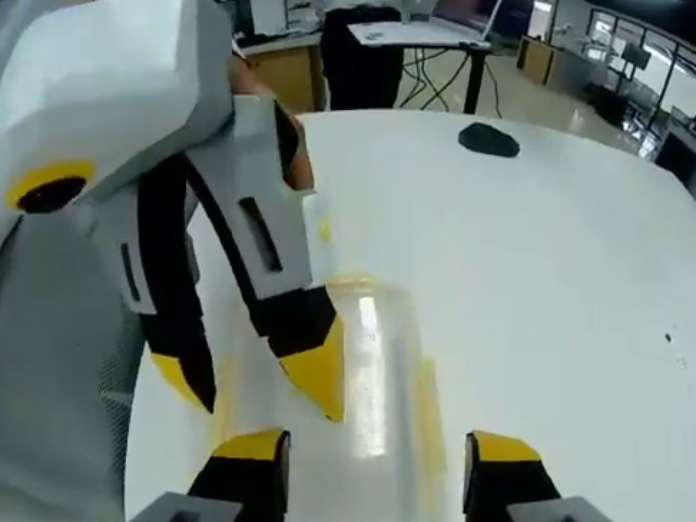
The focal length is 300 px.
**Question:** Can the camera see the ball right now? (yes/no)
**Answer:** No

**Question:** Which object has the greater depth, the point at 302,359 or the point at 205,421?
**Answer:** point at 205,421

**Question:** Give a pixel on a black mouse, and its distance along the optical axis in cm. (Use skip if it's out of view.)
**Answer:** 490,139, 41.5 centimeters

